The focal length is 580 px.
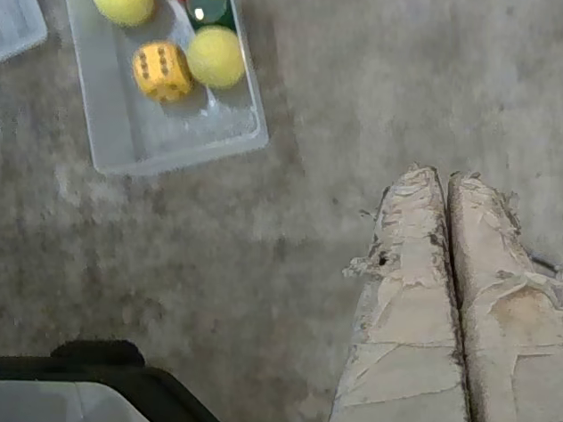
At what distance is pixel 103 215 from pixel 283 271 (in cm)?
22.1

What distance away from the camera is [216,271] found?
0.672 m

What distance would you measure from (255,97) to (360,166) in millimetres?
136

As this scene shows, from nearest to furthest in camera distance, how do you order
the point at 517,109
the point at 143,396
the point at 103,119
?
the point at 143,396 → the point at 517,109 → the point at 103,119

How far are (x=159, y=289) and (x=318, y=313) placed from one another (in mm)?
183

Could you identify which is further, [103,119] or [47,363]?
[103,119]

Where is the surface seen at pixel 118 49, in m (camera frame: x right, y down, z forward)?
(-0.188, -0.191, 0.735)

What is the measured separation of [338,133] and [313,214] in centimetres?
9.8

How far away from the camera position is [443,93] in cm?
63.8

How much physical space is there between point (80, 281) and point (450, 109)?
0.465 metres

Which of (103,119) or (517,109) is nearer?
(517,109)

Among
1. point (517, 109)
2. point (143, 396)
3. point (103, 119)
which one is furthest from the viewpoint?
point (103, 119)

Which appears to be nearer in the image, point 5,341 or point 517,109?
point 517,109

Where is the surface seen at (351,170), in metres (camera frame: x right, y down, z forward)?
(0.080, -0.045, 0.651)

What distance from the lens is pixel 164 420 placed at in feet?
1.386

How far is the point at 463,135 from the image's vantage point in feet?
2.054

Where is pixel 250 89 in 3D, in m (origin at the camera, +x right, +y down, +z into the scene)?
(-0.030, -0.126, 0.621)

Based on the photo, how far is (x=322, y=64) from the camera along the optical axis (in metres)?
0.677

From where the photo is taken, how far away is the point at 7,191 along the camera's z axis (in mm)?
744

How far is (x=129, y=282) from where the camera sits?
69.4 centimetres

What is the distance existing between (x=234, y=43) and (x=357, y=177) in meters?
0.196

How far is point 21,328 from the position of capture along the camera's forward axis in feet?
2.351

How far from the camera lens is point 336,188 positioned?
65.3 cm
